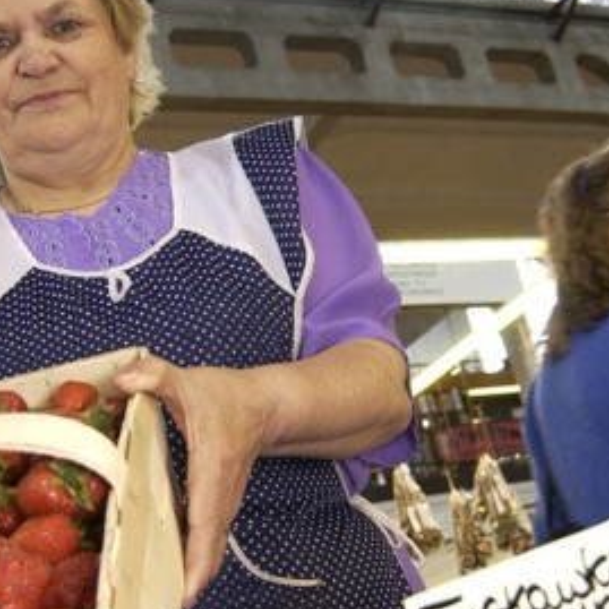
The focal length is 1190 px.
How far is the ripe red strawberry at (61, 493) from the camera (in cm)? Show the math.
Edges: (15, 487), (108, 491)
Physical size ≈ 8.1 cm
Size in the image = √((108 - 15)² + (491 - 487)²) = 93 px
Depth = focal length × physical size / size in the image = 1190 × 8.1 / 93 = 103.6 cm
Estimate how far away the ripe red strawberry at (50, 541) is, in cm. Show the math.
Edges: (9, 538), (83, 537)
Physical size ≈ 6.2 cm
Size in the image = √((83 - 9)² + (538 - 537)²) = 74 px
Depth = focal length × physical size / size in the image = 1190 × 6.2 / 74 = 99.7 cm
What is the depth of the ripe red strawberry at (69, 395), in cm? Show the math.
Edges: (48, 398), (98, 398)
Physical size ≈ 4.6 cm
Size in the image = 98 - 48 = 50 px
Depth = focal length × physical size / size in the image = 1190 × 4.6 / 50 = 109.5 cm
